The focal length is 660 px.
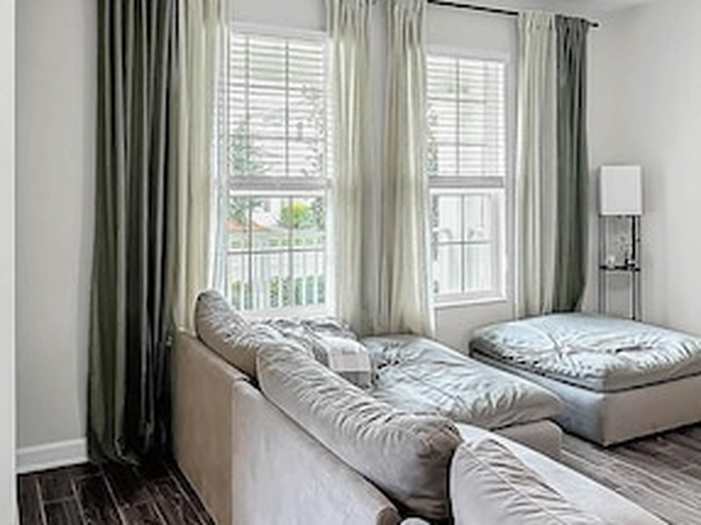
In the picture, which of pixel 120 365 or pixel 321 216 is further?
pixel 321 216

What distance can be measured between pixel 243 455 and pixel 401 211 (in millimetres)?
2208

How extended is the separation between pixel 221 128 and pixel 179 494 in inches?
74.8

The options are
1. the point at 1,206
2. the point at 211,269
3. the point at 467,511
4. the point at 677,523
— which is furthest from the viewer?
the point at 211,269

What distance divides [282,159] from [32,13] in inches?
62.3

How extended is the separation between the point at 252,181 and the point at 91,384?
1410 mm

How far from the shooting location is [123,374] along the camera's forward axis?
3.38 metres

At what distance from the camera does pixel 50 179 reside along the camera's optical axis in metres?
3.24

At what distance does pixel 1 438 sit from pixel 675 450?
3369 mm

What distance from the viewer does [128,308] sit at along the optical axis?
337 cm

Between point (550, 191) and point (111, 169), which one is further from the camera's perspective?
point (550, 191)

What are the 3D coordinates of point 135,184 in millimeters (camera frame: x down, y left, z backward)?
(-420, 1138, -3342)

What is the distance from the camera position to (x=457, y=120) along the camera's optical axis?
4.61 m

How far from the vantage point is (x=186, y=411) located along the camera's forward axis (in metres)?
3.12

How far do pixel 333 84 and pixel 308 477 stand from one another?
266 cm

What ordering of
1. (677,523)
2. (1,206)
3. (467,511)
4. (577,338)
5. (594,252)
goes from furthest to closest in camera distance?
(594,252) > (577,338) > (677,523) > (1,206) > (467,511)

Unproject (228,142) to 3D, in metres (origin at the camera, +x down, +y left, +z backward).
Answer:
(-0.70, 0.72, -3.69)

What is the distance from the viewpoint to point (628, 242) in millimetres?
5371

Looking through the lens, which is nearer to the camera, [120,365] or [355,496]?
[355,496]

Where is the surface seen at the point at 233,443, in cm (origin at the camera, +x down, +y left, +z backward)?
(65, 45, -251)

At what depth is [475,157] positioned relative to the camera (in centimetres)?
472

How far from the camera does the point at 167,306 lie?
137 inches

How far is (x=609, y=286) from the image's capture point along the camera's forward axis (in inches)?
214
